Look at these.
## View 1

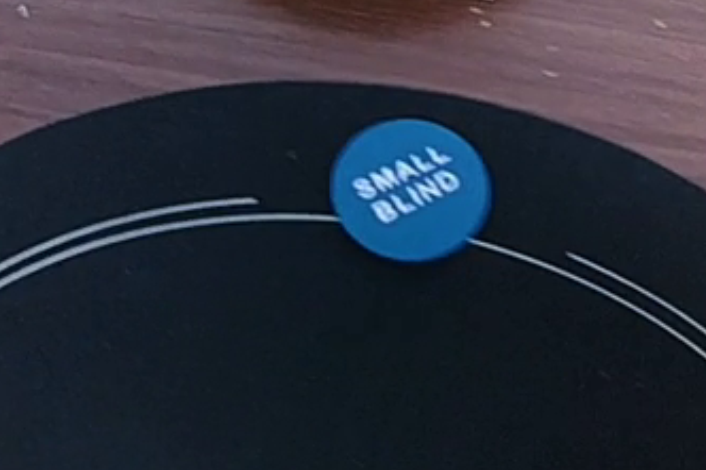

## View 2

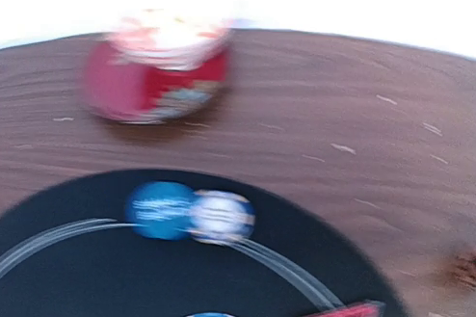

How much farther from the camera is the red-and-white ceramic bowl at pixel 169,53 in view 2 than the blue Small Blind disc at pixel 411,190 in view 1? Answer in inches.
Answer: 1.6 inches
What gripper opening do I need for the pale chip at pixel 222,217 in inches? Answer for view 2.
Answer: 2.0 inches
